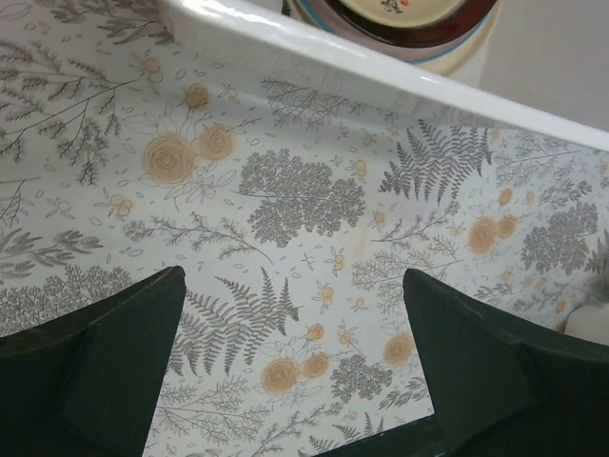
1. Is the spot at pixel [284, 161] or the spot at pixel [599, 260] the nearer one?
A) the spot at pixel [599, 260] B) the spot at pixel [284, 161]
B
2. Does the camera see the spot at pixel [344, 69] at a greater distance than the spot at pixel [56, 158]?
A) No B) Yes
A
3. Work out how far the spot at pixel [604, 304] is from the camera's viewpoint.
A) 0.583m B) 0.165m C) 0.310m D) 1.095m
A
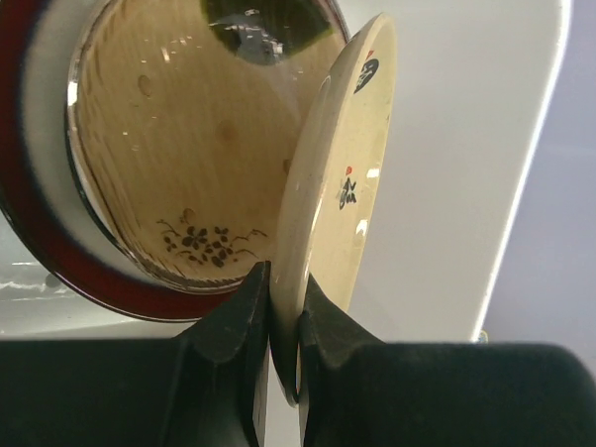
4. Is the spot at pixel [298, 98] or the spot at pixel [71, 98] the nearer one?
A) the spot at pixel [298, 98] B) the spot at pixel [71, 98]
B
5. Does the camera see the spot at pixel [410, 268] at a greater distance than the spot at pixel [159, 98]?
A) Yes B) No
A
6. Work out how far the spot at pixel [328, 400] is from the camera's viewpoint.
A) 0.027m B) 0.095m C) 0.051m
C
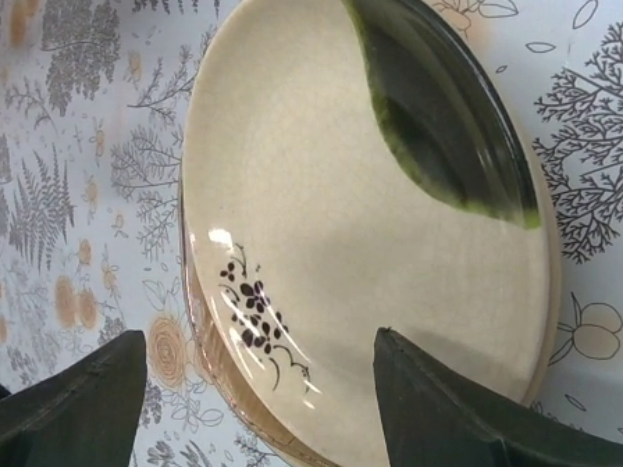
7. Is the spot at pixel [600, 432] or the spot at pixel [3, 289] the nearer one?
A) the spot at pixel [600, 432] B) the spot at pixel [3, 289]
A
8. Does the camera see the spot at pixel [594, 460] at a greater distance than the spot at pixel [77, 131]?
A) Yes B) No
B
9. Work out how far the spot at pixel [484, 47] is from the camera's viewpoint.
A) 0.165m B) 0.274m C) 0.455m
A
